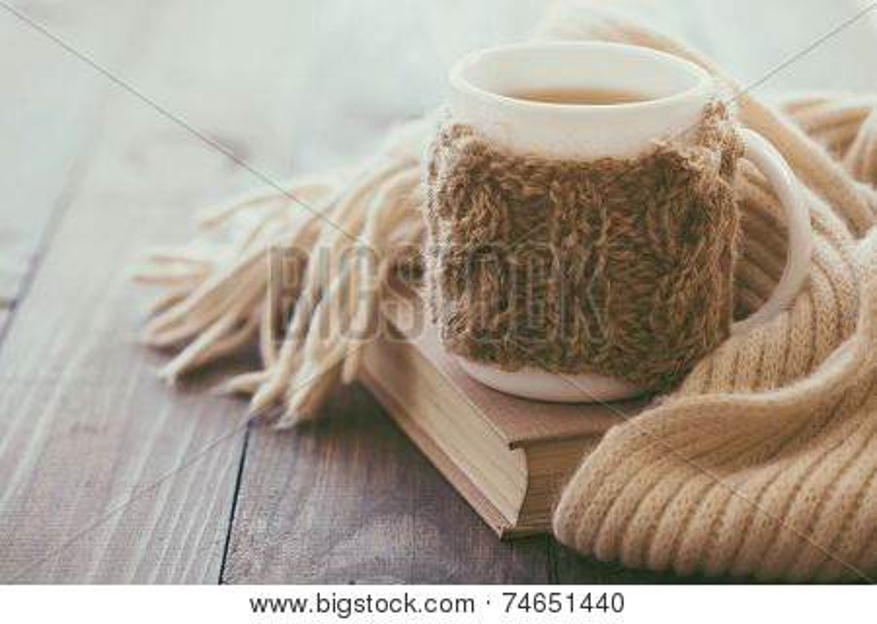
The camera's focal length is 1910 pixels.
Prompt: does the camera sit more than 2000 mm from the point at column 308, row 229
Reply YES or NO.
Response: NO

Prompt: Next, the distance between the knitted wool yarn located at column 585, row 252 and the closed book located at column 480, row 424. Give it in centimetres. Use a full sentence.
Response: distance from the knitted wool yarn located at column 585, row 252 to the closed book located at column 480, row 424 is roughly 7.4 cm

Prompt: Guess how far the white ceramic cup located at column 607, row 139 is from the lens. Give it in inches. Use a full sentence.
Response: Measured from the camera, the white ceramic cup located at column 607, row 139 is 22.7 in away.

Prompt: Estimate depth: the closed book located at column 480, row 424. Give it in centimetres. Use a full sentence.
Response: The camera is separated from the closed book located at column 480, row 424 by 62.1 cm.

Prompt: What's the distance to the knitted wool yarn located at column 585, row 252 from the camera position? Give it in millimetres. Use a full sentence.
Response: The camera is separated from the knitted wool yarn located at column 585, row 252 by 582 mm.

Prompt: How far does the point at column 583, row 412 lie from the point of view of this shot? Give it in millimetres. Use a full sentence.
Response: The point at column 583, row 412 appears at a camera distance of 610 mm.

